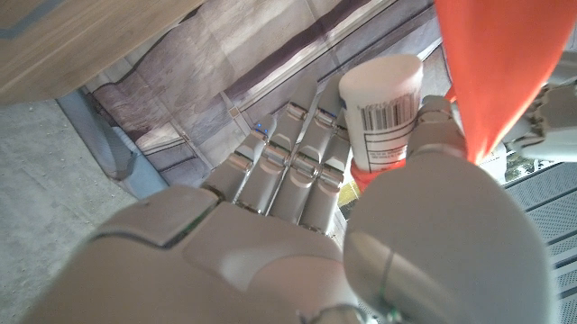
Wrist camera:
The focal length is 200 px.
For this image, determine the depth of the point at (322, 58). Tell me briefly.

The depth of the point at (322, 58) is 0.524 metres.

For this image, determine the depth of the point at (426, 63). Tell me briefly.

The depth of the point at (426, 63) is 0.538 metres.

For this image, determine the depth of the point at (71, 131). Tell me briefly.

The depth of the point at (71, 131) is 0.508 metres.

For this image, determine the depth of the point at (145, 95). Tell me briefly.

The depth of the point at (145, 95) is 0.566 metres.

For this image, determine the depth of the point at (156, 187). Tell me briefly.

The depth of the point at (156, 187) is 0.600 metres.

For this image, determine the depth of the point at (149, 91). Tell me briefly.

The depth of the point at (149, 91) is 0.560 metres.

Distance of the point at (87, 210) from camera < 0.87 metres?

Yes

